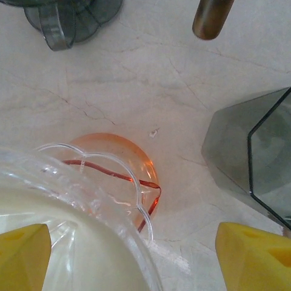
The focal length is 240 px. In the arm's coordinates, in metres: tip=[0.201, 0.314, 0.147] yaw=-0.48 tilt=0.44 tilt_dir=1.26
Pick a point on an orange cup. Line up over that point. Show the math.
Orange cup: pixel (119, 152)
Spot straight below the gripper: (142, 179)
Offset right in the image ≈ -0.021 m
Offset up in the image ≈ 0.026 m
Image right, in the arm's axes = (cos(yaw), sin(yaw)) = (cos(-0.48), sin(-0.48)) = (0.887, -0.462)
Image up, in the arm's axes = (-sin(yaw), cos(yaw)) = (0.462, 0.887)
Move = offset right * image right + offset up * image up = -0.021 * (0.887, -0.462) + 0.026 * (0.462, 0.887) = (-0.007, 0.033) m
Target = tip + move = (0.201, 0.314) + (-0.007, 0.033) = (0.194, 0.347) m
Length of the move = sqrt((-0.007)^2 + 0.033^2) = 0.034 m
Lined up to begin with (within 0.02 m)? 0.034 >= 0.02, so no
